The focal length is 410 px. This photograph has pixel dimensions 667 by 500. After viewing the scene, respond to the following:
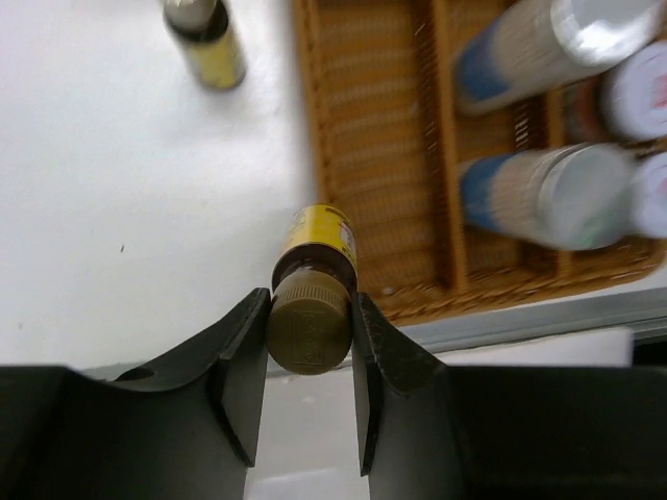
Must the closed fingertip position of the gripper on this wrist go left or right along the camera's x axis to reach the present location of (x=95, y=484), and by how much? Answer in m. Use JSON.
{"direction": "left", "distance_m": 0.021}

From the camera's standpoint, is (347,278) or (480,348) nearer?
(347,278)

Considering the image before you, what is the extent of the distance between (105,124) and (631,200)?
0.369m

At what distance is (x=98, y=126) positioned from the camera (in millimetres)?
326

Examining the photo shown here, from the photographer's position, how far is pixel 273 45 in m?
0.334

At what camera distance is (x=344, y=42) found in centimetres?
33.3

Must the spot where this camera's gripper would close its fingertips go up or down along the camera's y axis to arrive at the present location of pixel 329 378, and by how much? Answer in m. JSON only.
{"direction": "down", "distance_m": 0.100}

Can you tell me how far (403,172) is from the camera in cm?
35.8

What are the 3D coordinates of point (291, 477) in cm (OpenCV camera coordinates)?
(-3.3, 21.6, 39.3)

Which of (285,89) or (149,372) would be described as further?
(285,89)

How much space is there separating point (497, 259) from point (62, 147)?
15.23 inches

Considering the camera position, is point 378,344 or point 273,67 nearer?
point 378,344

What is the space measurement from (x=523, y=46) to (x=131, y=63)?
0.284 metres

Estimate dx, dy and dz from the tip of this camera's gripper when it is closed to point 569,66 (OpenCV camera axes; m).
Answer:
(0.138, -0.119, 0.070)

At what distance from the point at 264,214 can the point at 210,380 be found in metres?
0.286

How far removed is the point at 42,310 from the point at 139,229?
10.8 centimetres

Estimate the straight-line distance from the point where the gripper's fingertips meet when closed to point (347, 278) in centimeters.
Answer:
2.0

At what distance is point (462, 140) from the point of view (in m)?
0.361

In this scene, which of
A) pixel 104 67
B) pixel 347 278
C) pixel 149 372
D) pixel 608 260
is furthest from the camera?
pixel 608 260

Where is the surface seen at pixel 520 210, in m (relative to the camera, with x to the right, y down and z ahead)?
(0.115, -0.025, 0.241)

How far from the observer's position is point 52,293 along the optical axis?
1.123ft

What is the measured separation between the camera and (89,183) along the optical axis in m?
0.332

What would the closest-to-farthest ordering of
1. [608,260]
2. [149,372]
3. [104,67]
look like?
[149,372] < [104,67] < [608,260]

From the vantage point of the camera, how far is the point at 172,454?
6.2 centimetres

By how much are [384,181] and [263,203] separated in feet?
0.349

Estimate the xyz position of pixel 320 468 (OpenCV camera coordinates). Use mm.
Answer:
(-5, 209, 396)

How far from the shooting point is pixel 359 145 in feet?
1.144
